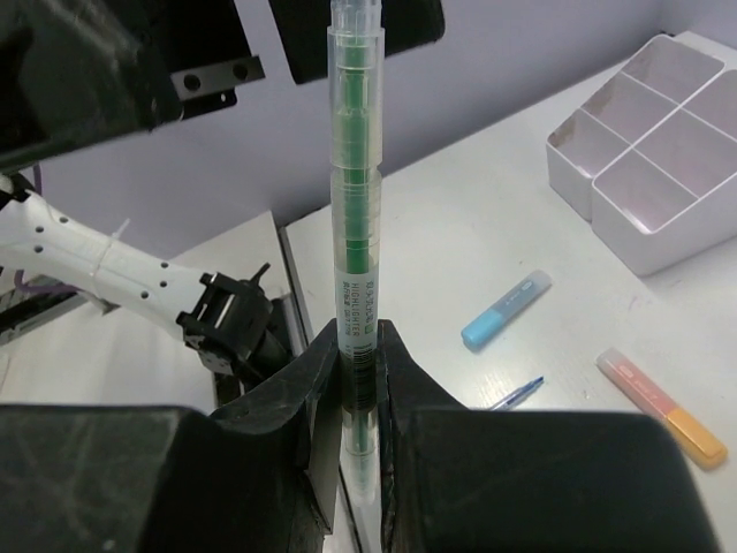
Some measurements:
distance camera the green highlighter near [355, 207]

I'd estimate 91 millimeters.

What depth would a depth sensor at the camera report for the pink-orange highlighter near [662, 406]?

Depth: 378 millimeters.

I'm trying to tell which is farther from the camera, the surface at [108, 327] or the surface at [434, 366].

I think the surface at [108, 327].

